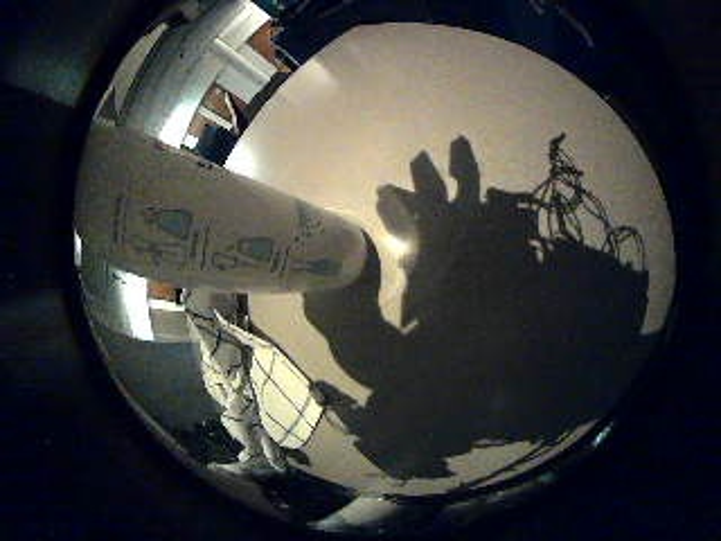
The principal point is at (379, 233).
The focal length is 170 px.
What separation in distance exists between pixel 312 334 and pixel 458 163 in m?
0.161

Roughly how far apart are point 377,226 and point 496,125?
0.107 m

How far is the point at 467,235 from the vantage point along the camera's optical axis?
0.084m

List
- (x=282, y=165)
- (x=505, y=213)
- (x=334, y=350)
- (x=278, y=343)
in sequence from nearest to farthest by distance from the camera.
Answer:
(x=505, y=213) → (x=334, y=350) → (x=278, y=343) → (x=282, y=165)

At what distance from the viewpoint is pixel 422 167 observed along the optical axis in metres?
0.105

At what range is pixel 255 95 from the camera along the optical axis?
2.949 metres

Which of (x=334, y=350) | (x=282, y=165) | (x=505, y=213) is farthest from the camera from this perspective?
(x=282, y=165)

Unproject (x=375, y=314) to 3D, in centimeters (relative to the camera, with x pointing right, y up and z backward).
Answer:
(-0.5, -5.4, -9.6)

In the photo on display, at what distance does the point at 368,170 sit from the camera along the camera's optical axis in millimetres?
124

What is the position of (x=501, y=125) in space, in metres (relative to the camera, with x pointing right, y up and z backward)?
(0.079, 0.067, -0.087)

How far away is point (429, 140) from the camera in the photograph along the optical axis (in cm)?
10.7

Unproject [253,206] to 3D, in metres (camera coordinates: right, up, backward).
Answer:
(-0.043, 0.006, -0.047)

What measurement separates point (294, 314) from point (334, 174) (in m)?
0.126

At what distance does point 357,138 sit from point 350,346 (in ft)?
0.533

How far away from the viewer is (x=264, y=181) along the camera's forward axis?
7.97 inches

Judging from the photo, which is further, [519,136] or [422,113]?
[422,113]

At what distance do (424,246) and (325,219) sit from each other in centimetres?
5.5

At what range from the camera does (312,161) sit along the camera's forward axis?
15.9cm

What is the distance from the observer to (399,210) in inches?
4.12

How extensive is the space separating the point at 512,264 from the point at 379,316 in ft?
0.260

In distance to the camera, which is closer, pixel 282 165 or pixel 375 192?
pixel 375 192

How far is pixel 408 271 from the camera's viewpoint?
9.3 cm

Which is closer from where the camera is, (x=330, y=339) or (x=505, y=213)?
(x=505, y=213)
